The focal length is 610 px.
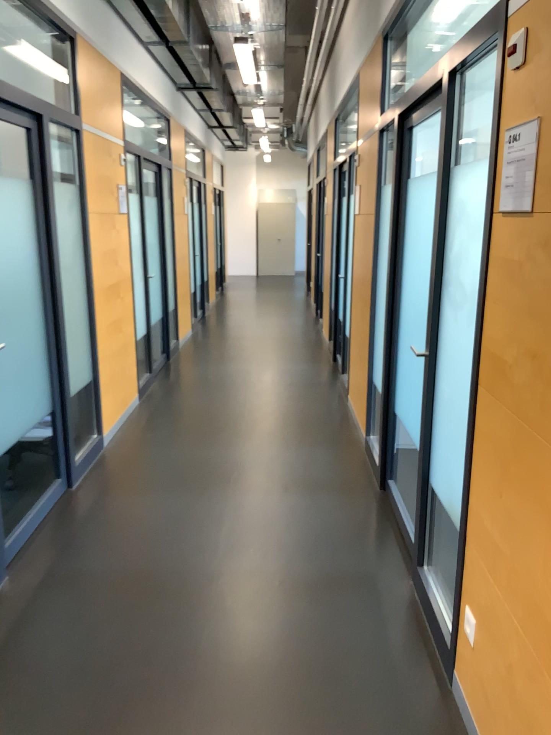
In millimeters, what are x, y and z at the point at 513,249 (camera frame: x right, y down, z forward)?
(608, -278, 1562)

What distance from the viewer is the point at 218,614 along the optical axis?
2.47 m

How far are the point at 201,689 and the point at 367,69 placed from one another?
11.6 feet

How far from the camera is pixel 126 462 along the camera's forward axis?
3.96 meters

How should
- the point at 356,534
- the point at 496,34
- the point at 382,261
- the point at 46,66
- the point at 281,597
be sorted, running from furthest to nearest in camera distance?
the point at 46,66, the point at 382,261, the point at 356,534, the point at 281,597, the point at 496,34

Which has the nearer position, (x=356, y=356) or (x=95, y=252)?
(x=95, y=252)

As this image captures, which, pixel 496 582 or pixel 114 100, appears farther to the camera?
pixel 114 100

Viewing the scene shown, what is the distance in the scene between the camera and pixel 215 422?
15.5ft

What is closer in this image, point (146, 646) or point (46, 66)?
point (146, 646)

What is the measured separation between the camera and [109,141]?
13.9ft

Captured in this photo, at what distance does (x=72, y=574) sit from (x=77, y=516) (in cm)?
54

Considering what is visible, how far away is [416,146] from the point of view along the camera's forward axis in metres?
4.23

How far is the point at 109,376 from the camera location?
14.3ft

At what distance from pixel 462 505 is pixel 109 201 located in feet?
11.0

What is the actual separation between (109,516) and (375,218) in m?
2.37

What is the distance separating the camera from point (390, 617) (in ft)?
8.06

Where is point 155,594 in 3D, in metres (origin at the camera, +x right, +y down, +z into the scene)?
(-0.50, 0.99, 2.59)

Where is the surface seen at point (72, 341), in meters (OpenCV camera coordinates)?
(-1.16, -0.10, 3.53)

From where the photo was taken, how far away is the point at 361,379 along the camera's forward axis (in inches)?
169

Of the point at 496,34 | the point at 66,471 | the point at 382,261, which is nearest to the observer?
the point at 496,34

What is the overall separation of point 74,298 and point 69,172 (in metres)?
0.71

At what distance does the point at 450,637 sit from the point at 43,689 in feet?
4.56

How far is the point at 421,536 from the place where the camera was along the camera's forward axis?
2525 millimetres
